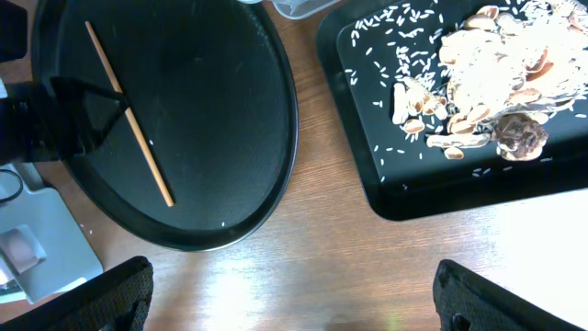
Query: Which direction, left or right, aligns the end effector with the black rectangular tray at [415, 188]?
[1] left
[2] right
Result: 2
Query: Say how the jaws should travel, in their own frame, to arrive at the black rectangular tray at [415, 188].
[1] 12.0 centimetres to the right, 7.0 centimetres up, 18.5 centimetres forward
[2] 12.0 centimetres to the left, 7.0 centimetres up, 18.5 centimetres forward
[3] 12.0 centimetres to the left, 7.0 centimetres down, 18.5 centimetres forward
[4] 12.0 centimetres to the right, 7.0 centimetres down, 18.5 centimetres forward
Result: 4
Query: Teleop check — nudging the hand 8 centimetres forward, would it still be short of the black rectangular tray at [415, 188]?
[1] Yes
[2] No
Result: 1
